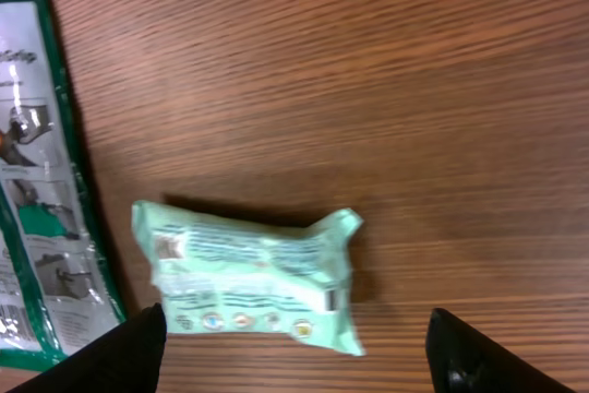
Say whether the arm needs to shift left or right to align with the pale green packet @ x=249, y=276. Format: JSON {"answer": "left"}
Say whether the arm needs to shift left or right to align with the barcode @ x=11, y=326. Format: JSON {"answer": "left"}
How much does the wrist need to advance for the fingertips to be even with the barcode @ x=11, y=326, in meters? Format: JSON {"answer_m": 0.131}
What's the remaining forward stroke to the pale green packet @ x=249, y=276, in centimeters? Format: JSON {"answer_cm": 7.6}
